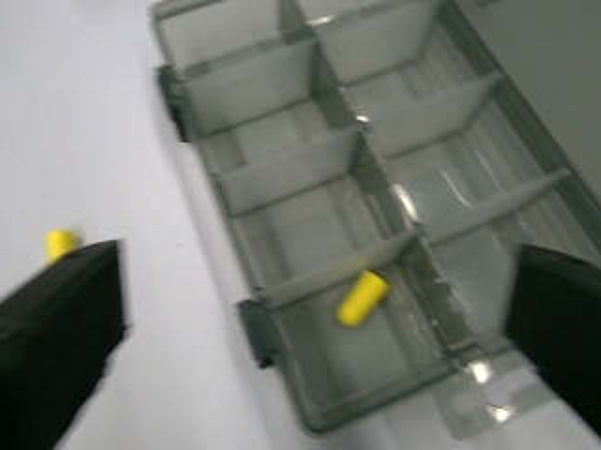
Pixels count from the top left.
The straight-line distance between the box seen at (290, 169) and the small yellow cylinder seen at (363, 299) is 6.2 cm.
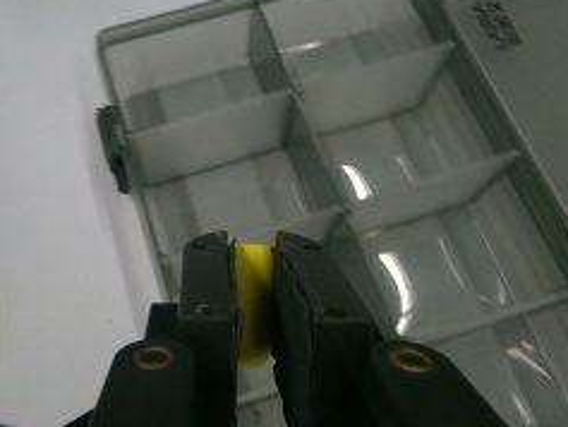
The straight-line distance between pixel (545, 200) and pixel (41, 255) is 18.9 cm.
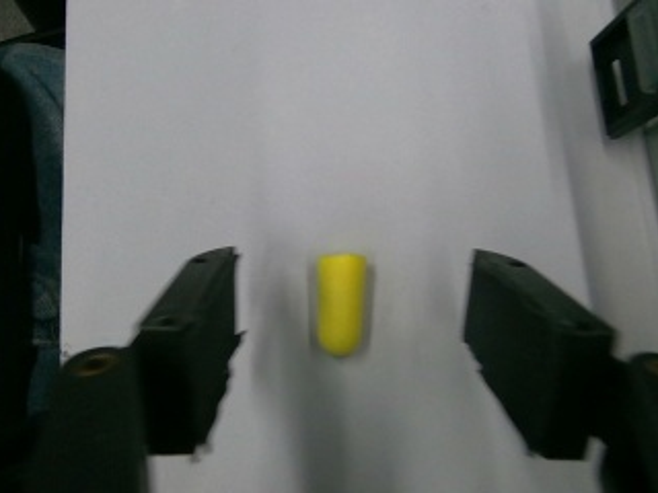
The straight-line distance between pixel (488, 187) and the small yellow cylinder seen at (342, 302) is 5.1 cm.
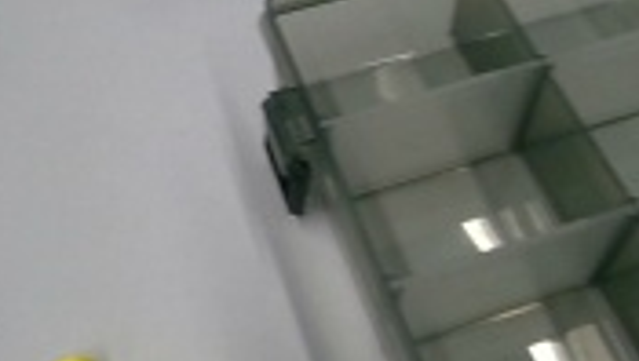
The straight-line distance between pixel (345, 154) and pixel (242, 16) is 9.1 cm.
